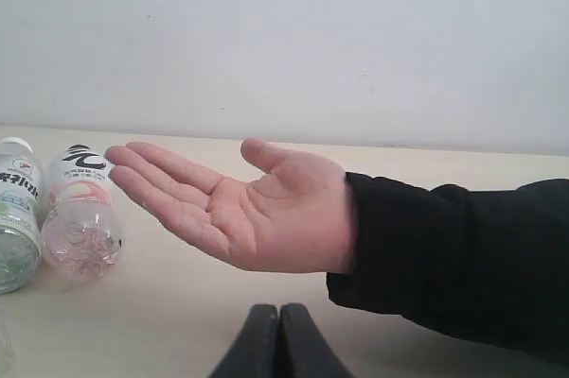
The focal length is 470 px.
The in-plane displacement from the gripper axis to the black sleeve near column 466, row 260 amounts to 10 centimetres to the right and 4 centimetres down.
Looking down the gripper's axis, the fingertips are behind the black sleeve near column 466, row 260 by 13 centimetres.
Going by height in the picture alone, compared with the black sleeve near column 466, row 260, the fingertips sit lower.
